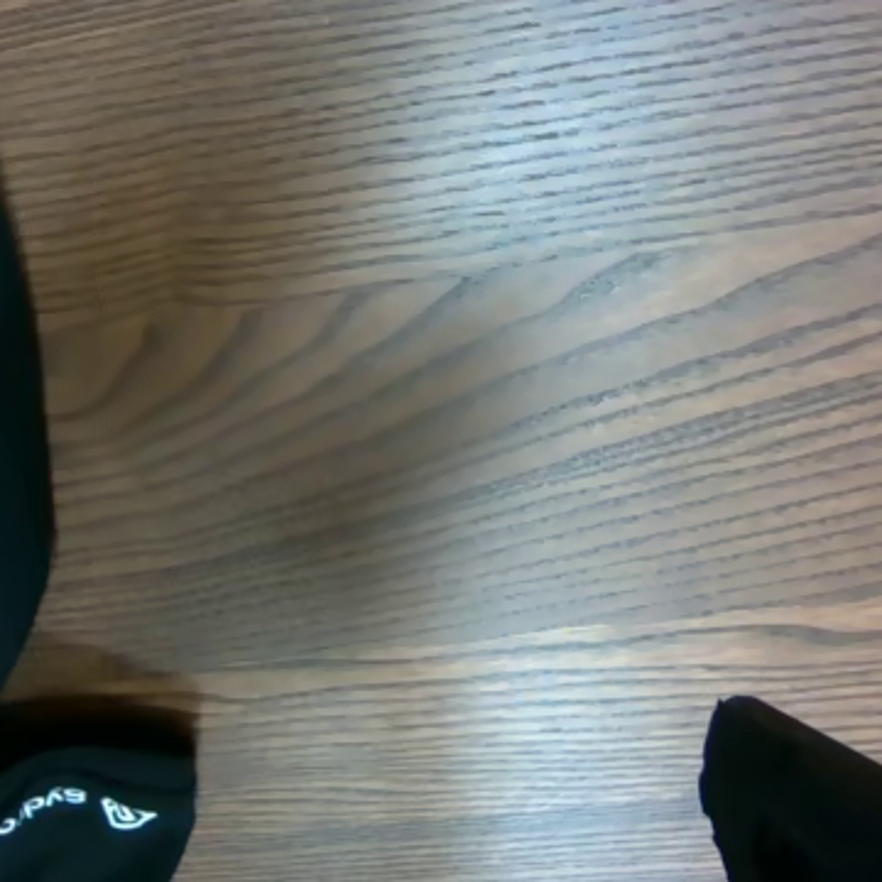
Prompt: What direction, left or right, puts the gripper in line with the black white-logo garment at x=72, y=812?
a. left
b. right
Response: a

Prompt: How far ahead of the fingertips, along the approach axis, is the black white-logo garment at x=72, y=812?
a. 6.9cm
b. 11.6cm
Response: b

